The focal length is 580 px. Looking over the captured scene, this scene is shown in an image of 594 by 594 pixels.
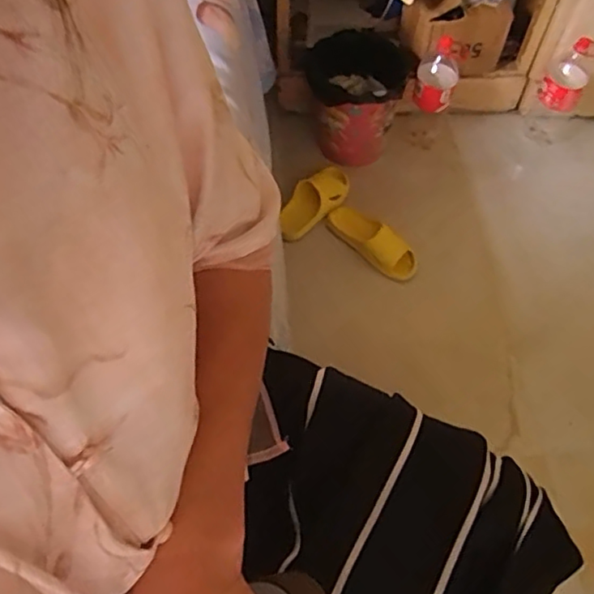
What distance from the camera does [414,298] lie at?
4.646ft

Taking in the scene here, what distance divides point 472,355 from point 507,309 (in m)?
0.161

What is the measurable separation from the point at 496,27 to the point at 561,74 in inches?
8.33

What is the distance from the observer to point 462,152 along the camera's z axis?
1.615 m

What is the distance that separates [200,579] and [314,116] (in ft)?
4.496

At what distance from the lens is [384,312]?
1390 millimetres

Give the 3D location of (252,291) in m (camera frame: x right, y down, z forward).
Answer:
(-0.030, -0.005, 0.414)

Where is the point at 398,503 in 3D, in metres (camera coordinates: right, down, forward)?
(0.123, 0.244, 0.696)

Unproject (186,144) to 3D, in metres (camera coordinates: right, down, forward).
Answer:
(-0.054, -0.077, 0.295)

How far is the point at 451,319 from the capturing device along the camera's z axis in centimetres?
136.8

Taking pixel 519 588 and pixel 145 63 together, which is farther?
pixel 519 588

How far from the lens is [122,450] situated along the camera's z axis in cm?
29.4

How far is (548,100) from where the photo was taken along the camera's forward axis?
1.459 m

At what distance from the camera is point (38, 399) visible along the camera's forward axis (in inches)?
9.65

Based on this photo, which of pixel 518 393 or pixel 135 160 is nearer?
pixel 135 160

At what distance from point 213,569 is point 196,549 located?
0.049 ft

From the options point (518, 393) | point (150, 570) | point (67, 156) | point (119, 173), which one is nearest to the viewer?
point (67, 156)

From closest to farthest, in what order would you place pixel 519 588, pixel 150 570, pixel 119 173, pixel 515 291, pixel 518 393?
pixel 119 173 < pixel 150 570 < pixel 519 588 < pixel 518 393 < pixel 515 291

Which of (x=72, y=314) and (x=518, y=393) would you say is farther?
(x=518, y=393)

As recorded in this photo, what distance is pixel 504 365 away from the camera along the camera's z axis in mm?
1279

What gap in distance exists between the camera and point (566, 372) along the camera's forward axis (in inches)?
50.03

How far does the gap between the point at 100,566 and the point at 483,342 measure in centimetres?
114.3

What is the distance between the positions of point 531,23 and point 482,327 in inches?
31.19
